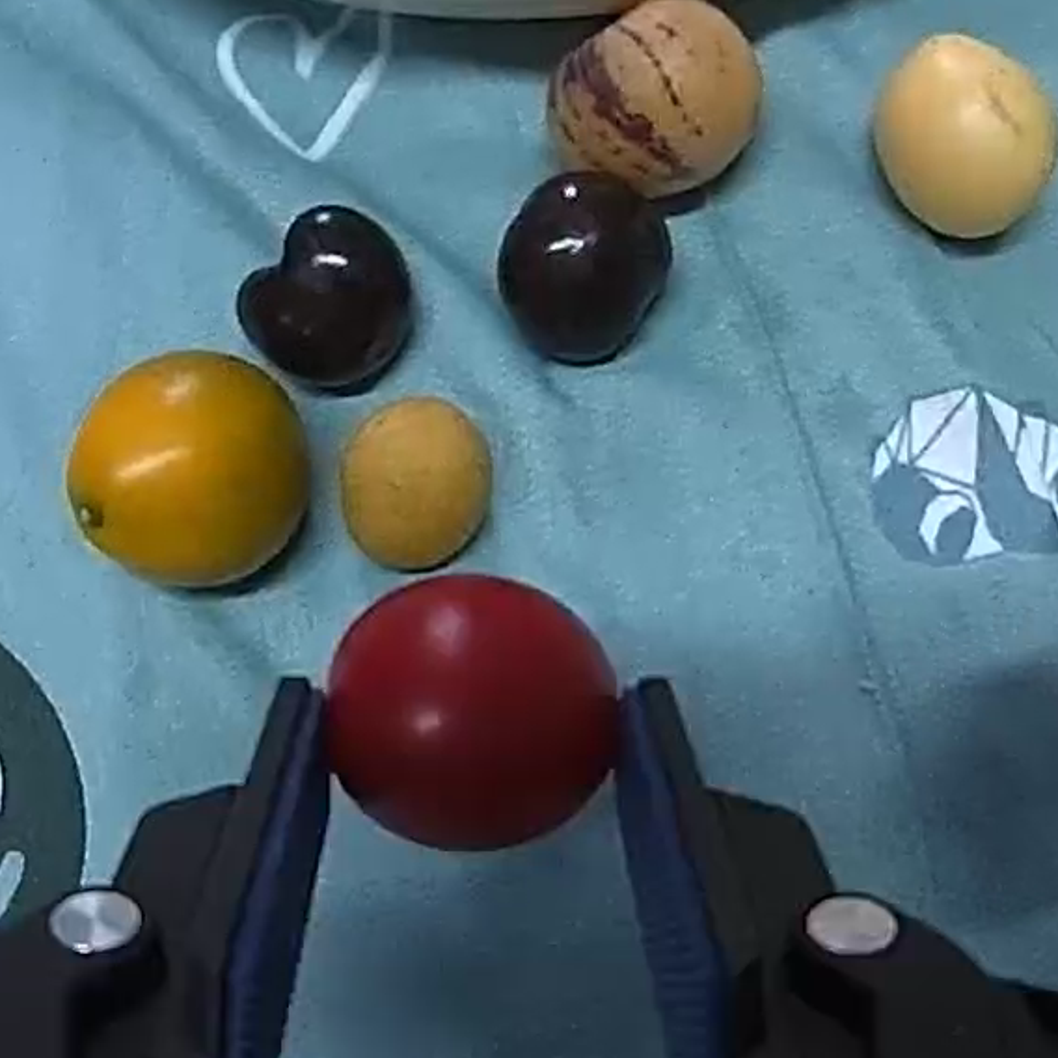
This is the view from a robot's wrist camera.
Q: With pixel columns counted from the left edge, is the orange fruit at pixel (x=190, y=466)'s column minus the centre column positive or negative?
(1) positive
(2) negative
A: (2)
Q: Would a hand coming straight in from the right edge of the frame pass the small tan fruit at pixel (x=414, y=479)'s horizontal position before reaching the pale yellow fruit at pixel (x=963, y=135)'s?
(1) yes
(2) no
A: (2)
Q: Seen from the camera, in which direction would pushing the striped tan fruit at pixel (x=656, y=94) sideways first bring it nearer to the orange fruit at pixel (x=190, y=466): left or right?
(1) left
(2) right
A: (1)
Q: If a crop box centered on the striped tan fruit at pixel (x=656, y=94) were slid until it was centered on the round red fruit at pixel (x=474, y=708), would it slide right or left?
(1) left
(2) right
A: (1)
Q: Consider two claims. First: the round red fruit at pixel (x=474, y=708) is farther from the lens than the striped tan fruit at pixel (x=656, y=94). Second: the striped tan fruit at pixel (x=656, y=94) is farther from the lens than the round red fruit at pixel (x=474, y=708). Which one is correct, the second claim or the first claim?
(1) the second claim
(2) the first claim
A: (1)
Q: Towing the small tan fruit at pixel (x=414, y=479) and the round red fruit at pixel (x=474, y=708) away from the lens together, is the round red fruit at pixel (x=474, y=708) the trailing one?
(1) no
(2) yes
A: (2)
